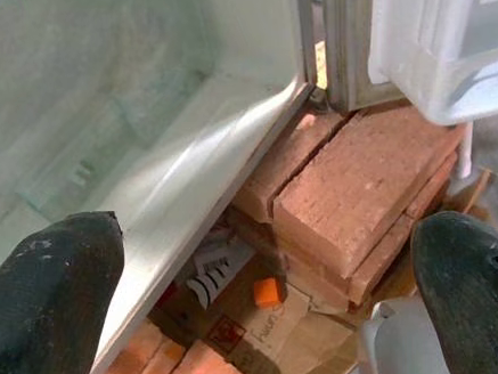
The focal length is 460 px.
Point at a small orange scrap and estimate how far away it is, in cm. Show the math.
Location: (267, 293)
Opposite edges: (263, 280), (271, 307)
Span in the image = sqrt((271 - 263)**2 + (307 - 280)**2) = 28 px
Actual span ~ 3.6 cm
Depth = focal length * actual span / span in the image = 460 * 3.6 / 28 = 59.1 cm
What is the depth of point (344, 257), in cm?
42.7
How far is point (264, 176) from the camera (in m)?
0.47
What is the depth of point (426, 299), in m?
0.10
